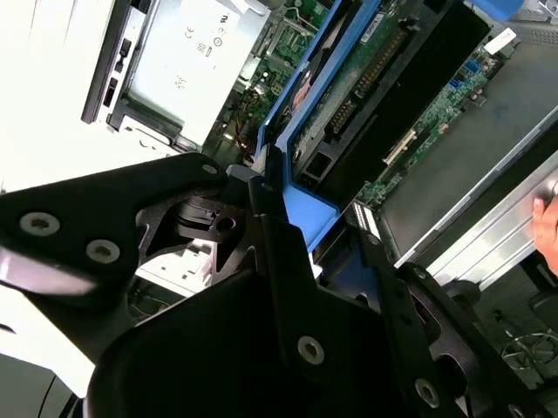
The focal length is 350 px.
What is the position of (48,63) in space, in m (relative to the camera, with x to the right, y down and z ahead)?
(-0.293, -0.184, 0.435)

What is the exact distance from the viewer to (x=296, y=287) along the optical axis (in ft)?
0.259

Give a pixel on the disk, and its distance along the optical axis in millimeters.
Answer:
[366,87], 117 millimeters

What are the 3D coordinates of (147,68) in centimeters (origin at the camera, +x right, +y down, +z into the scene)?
(-10.7, -11.5, 28.3)

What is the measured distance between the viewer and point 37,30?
415 millimetres

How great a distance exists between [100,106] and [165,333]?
11.19 inches

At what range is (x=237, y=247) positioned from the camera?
0.347ft

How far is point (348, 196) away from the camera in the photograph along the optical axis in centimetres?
13.5

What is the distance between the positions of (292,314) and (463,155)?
0.365m

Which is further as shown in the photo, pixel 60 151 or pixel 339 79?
pixel 60 151

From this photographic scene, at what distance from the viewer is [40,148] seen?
49.9cm

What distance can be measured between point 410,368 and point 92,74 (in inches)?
11.92

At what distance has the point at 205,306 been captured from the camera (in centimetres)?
7.2

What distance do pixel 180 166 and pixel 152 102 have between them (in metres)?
0.226

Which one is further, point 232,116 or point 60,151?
point 60,151

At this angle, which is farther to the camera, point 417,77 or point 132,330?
point 417,77

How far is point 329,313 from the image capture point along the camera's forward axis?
0.276 feet

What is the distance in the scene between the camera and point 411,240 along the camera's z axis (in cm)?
36.8
